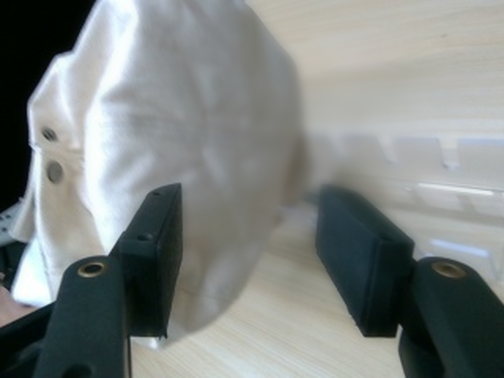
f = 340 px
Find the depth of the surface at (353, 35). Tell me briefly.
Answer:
39.0 centimetres from the camera.
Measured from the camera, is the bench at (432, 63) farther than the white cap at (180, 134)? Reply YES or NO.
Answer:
YES
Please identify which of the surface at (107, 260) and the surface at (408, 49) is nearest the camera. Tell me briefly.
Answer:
It's the surface at (107, 260).
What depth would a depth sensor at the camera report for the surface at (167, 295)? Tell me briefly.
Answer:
It's about 8.1 centimetres away.
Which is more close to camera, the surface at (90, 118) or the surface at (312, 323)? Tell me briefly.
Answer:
That's the surface at (90, 118).
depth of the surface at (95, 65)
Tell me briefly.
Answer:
About 18.3 centimetres.
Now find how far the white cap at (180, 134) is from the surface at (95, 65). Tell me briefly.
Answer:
Straight line: 6.9 centimetres.
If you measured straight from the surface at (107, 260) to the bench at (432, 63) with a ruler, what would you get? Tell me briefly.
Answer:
They're about 34.2 centimetres apart.
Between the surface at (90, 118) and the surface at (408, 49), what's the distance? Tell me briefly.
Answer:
~31.0 centimetres
